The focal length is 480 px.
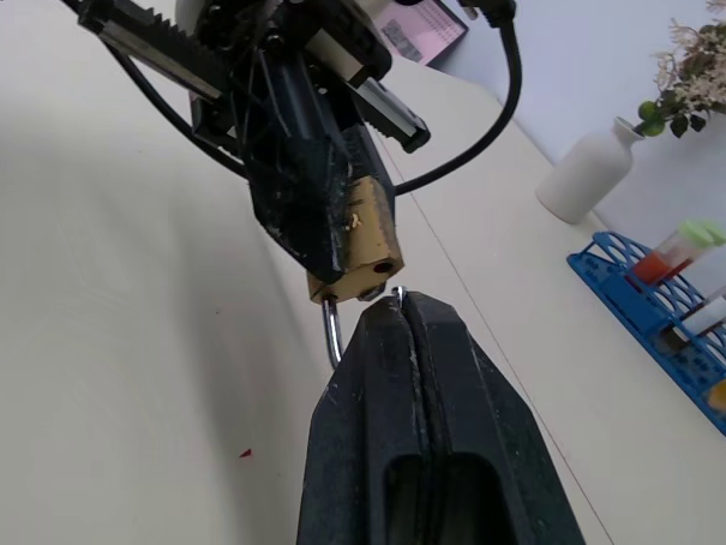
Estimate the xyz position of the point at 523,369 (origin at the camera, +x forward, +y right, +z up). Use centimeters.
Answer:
(39.6, 13.3, -8.0)

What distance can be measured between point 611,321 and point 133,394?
1.666 feet

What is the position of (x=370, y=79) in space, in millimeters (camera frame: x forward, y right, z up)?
(149, 2, 61)

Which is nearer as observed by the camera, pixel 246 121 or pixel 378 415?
pixel 378 415

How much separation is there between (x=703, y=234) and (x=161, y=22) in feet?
1.81

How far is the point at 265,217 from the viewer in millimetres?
113

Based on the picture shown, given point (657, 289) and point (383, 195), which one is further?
point (657, 289)

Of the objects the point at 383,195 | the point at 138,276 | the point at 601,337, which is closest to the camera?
the point at 383,195

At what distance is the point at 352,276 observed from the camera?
107 millimetres

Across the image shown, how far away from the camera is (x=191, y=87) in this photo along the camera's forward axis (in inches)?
5.35

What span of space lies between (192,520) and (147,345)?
0.09 meters

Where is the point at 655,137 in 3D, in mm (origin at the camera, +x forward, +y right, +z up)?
(658, 408, 188)

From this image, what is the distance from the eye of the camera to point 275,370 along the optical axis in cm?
26.7

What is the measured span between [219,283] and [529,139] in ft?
2.31

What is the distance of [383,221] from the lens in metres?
0.11

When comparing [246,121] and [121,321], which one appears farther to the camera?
[121,321]

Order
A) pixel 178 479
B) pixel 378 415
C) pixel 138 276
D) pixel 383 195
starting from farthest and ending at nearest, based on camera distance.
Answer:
pixel 138 276
pixel 178 479
pixel 383 195
pixel 378 415

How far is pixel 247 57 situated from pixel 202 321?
171mm

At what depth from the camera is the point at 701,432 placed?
0.47m

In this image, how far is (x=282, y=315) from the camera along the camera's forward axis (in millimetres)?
297

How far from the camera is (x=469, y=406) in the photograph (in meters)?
0.06

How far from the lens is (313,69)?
5.51 inches

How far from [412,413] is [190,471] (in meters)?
0.18
